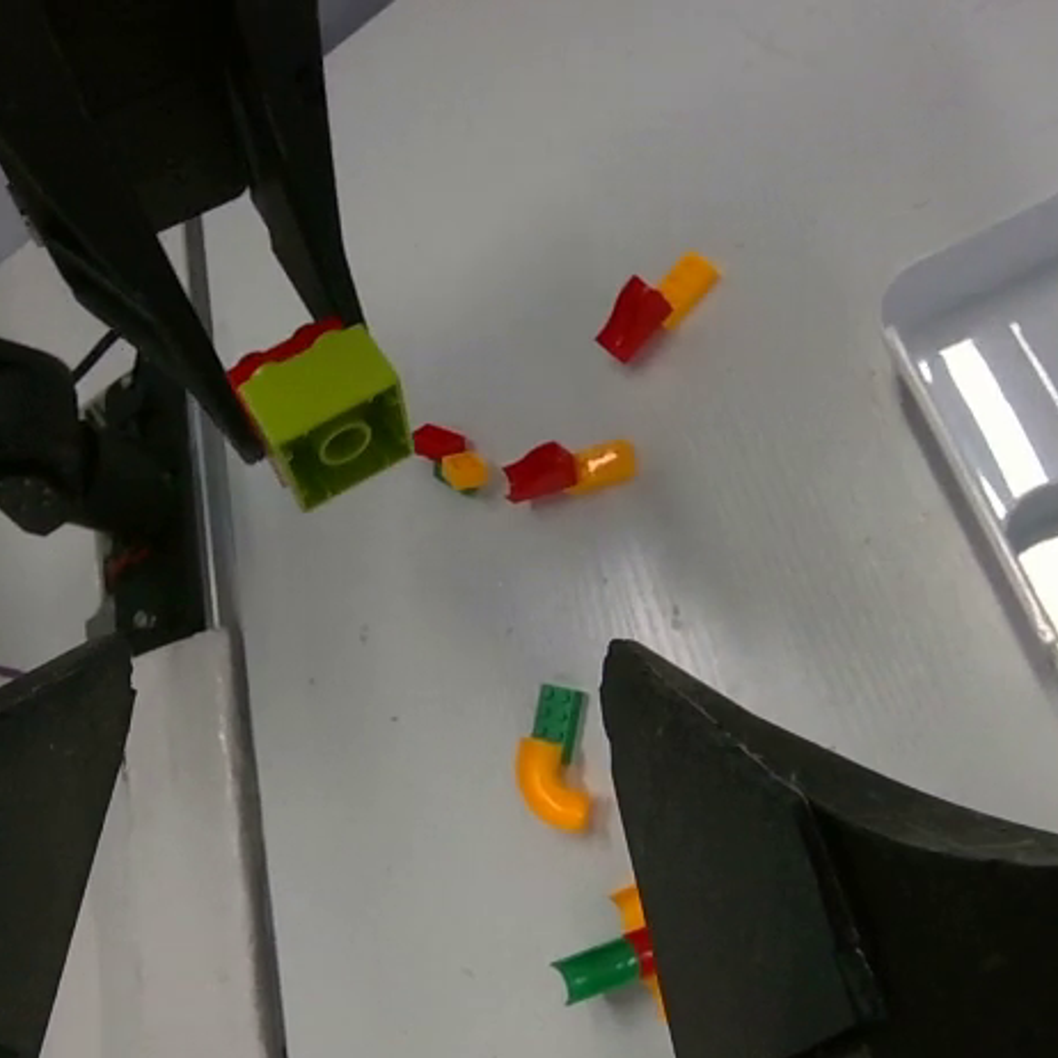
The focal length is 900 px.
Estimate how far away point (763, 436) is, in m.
0.365
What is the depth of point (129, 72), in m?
0.208
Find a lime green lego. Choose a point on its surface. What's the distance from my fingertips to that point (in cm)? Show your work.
Where the fingertips would meet: pixel (363, 657), depth ~ 14.9 cm
Lime green lego: pixel (328, 413), depth ~ 19.2 cm
Forward = object depth - fingertip depth = 19.2 - 14.9 = 4.3 cm
Right of the fingertips ~ -0.9 cm
Down from the fingertips ~ -4.7 cm
Distance = sqrt(forward**2 + right**2 + down**2) = sqrt(4.3**2 + (-0.9)**2 + (-4.7)**2) = 6.4 cm
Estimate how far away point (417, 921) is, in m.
0.407
